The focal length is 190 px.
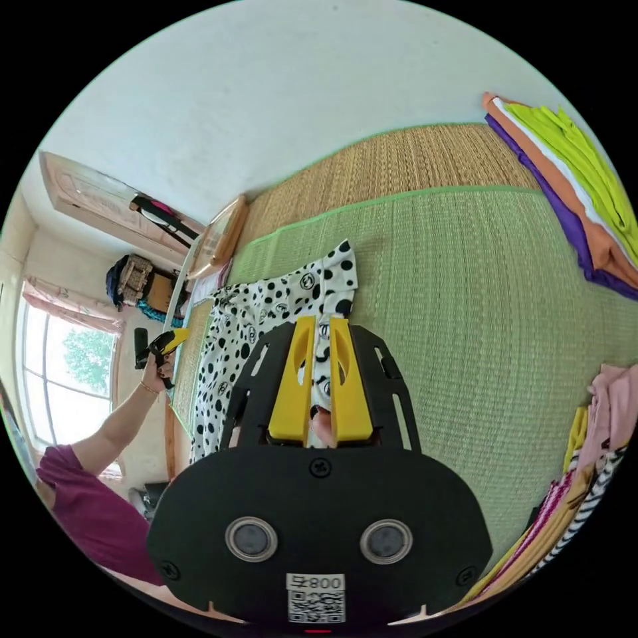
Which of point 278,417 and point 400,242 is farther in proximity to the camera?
point 400,242

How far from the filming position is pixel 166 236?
3.503 feet

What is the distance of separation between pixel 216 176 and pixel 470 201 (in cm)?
79.5

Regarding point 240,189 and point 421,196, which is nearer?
point 421,196

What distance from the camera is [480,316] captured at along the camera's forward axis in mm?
164

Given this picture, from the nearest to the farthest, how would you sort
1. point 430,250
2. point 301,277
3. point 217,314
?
point 430,250
point 301,277
point 217,314

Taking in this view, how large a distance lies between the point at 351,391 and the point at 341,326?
45 millimetres

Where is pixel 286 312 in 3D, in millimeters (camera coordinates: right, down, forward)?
(-64, -21, 332)

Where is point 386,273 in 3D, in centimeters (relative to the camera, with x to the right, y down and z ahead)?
(9.1, -7.0, 24.5)

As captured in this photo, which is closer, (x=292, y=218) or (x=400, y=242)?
(x=400, y=242)

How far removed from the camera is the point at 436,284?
0.20 meters

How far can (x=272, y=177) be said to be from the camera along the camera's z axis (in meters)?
0.52

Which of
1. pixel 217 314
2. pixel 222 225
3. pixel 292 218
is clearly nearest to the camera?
pixel 292 218

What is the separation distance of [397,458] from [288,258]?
1.292 feet

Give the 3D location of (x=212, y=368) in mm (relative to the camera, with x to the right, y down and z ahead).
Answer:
(-293, 121, 445)

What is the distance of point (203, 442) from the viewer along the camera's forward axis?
40.0 centimetres

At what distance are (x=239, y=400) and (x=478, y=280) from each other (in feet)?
0.84

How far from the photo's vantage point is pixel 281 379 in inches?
3.05

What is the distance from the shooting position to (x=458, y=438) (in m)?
0.14

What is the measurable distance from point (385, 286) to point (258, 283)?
283 millimetres

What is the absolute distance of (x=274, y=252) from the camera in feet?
1.37

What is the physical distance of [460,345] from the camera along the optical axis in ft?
0.56

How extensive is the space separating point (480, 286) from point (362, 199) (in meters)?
0.26
